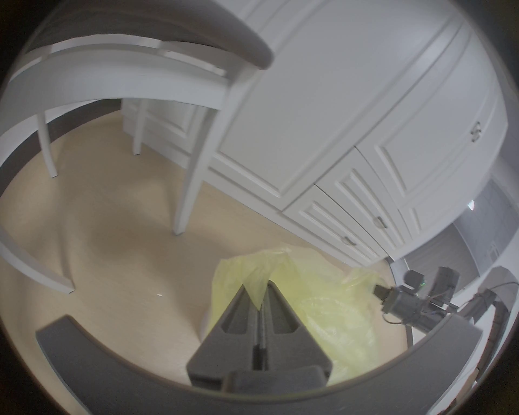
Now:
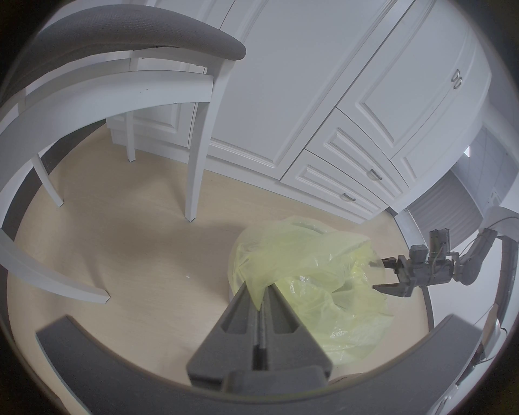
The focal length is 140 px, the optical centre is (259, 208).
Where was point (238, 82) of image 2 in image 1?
[261, 101]
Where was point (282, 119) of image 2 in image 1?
[298, 148]
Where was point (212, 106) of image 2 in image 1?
[222, 115]
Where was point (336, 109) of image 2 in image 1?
[355, 148]
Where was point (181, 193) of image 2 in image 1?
[175, 202]
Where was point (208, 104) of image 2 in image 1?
[218, 111]
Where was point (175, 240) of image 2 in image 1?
[155, 251]
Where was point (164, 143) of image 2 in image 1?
[172, 146]
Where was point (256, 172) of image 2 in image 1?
[259, 197]
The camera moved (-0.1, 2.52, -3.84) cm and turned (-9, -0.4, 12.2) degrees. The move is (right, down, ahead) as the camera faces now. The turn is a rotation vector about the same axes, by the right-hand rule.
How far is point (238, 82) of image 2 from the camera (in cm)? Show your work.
In image 1: (261, 101)
Lens distortion: too large to triangulate
Estimated depth ≈ 31.3 cm
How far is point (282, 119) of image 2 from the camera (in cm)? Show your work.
In image 1: (298, 148)
Lens distortion: too large to triangulate
Estimated depth ≈ 40.2 cm
